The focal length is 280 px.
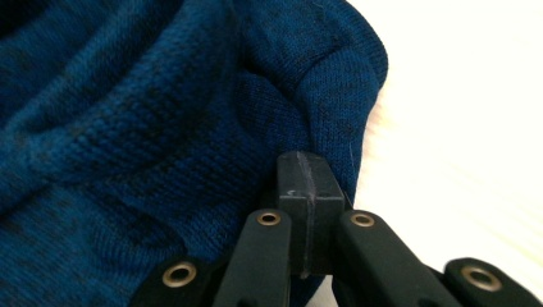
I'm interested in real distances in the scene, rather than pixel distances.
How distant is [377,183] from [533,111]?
0.092 metres

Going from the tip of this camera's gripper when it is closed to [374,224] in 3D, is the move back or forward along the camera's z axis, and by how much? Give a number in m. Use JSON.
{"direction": "back", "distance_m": 0.044}

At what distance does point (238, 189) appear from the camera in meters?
0.088

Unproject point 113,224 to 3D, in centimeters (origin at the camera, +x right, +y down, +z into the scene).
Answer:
(-4.9, 2.2, 8.6)

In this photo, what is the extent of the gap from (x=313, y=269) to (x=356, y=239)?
2.2 centimetres

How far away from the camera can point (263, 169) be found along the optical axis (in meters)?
0.093

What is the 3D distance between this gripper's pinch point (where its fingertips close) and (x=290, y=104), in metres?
0.027

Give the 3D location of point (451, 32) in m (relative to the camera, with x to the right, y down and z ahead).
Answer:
(0.100, -0.067, 0.154)

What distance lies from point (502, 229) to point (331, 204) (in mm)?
91

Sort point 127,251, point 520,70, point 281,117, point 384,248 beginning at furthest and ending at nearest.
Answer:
point 520,70 → point 281,117 → point 127,251 → point 384,248

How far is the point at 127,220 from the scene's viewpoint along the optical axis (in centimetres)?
8.6

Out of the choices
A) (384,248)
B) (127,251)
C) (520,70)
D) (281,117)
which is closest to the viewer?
(384,248)

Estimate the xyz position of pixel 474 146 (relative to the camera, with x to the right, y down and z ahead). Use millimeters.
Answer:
(94, -3, 128)

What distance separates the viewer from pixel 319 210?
0.076 meters

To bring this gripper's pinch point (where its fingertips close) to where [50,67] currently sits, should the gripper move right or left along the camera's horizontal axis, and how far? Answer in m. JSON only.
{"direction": "left", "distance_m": 0.100}

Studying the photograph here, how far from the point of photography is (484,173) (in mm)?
124

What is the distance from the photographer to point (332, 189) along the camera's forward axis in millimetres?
79

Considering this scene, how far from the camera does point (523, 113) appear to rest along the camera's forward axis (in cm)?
13.6

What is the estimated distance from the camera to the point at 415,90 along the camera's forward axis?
0.138 m

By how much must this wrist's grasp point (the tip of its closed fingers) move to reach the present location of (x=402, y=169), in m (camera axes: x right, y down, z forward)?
(0.049, 0.001, 0.010)

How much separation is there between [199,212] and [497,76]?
163 millimetres

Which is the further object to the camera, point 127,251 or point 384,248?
point 127,251

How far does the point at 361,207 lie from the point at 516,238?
0.066m

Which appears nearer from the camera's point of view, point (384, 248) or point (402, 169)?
point (384, 248)

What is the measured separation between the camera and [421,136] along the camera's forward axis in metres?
0.129

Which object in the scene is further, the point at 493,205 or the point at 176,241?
the point at 493,205

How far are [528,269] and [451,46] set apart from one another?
0.366 feet
